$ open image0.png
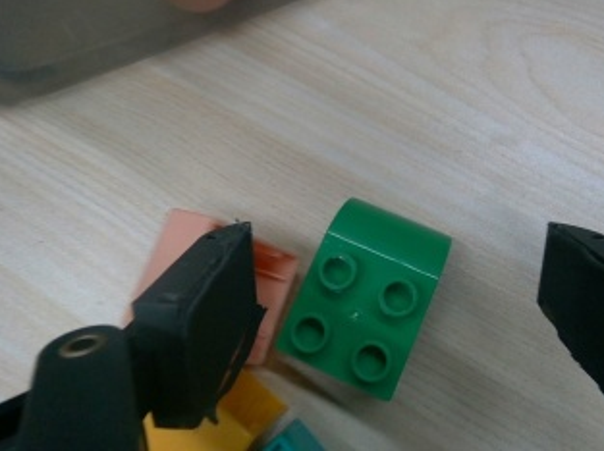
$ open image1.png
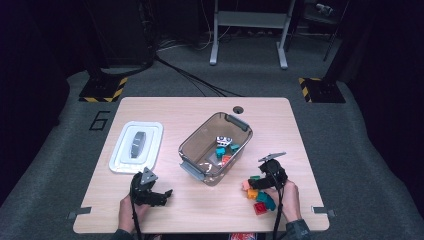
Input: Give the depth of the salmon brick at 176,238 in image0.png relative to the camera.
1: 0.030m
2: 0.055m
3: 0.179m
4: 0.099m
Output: 4
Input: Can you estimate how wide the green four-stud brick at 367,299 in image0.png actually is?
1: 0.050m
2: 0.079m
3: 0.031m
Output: 3
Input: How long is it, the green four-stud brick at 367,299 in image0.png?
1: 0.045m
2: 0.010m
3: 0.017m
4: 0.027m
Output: 1
